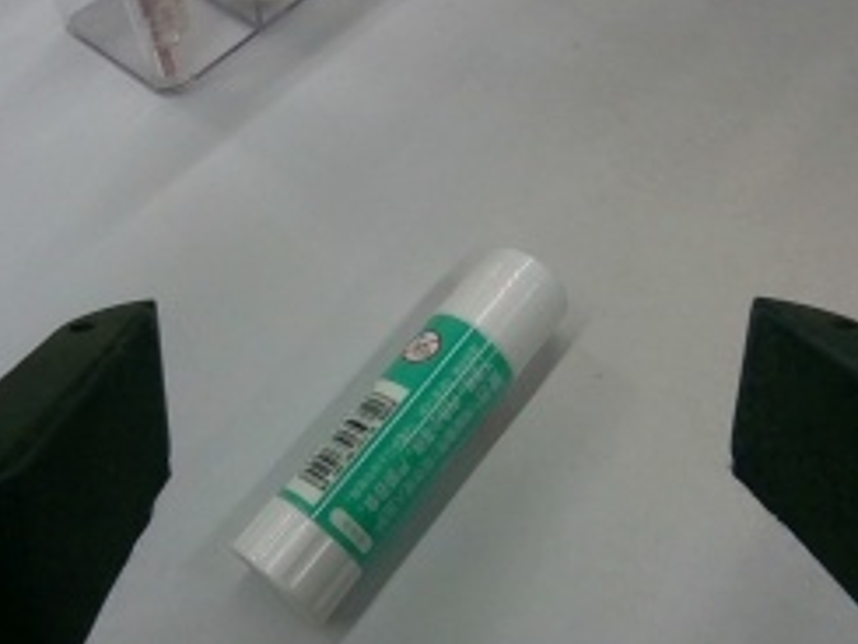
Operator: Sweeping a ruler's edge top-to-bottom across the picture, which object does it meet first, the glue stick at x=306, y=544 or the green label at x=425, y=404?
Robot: The green label
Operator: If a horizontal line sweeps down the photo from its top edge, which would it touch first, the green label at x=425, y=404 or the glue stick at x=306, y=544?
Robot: The green label
